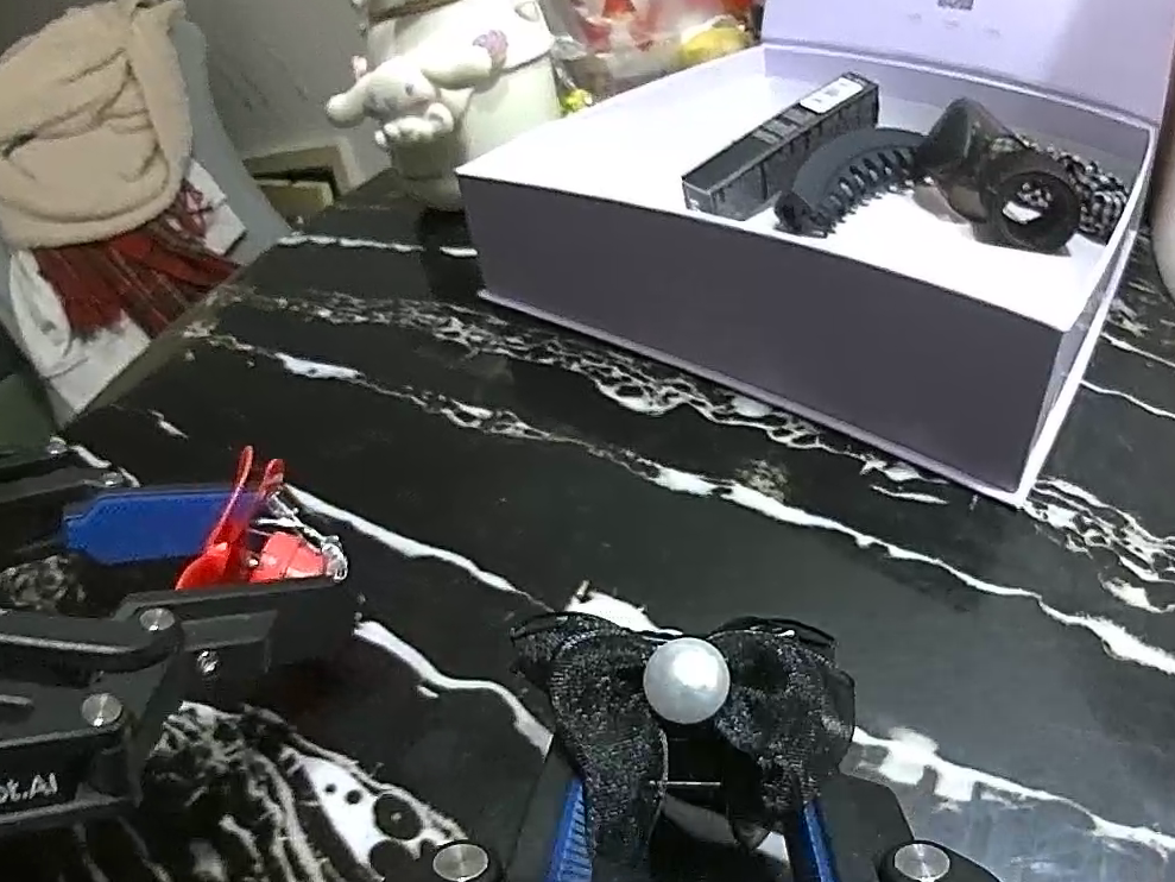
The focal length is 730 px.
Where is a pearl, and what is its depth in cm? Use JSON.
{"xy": [689, 680], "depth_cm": 9.2}
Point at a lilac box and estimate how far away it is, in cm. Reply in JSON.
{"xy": [899, 331], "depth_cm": 17.9}
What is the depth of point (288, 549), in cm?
14.7
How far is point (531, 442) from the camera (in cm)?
22.6
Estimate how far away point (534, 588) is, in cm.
18.8
